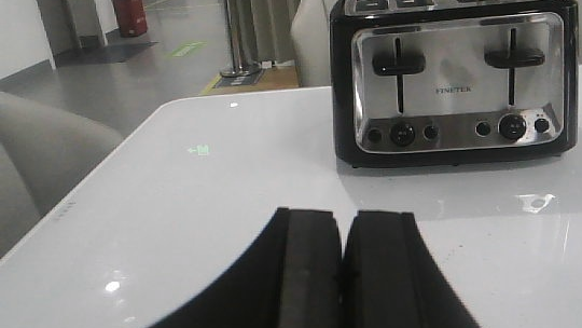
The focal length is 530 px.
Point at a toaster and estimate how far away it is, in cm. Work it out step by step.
Location: (454, 73)
Edge pixels: (332, 78), (575, 67)
Size in the image = sqrt((575 - 332)^2 + (78 - 67)^2) = 243 px
Real size ≈ 24.8 cm
Distance = focal length * real size / size in the image = 530 * 24.8 / 243 = 54.1 cm
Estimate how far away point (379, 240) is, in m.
0.104
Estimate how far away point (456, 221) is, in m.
0.483
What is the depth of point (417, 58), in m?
0.537
